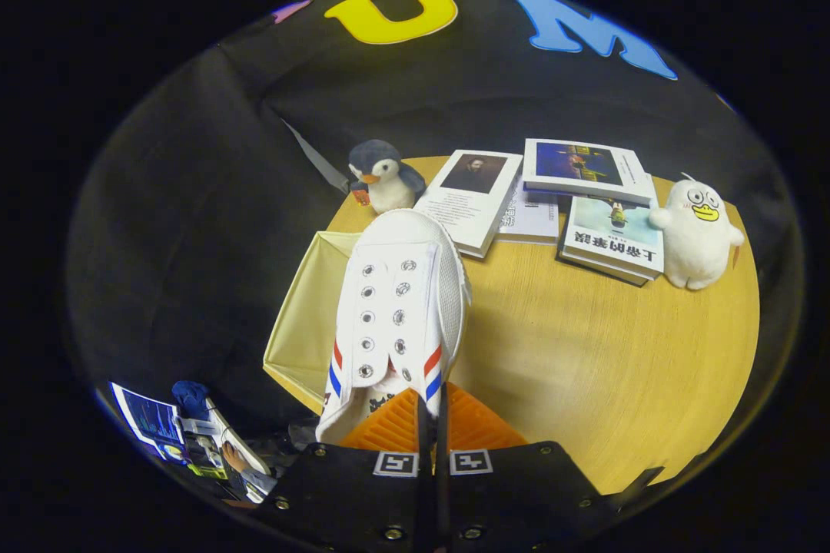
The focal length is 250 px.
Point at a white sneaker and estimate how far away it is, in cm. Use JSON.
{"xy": [400, 307], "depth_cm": 13.1}
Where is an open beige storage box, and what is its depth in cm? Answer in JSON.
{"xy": [301, 330], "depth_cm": 38.5}
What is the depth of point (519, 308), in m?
0.40
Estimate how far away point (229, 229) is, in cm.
70.3
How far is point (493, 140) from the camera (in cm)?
59.9
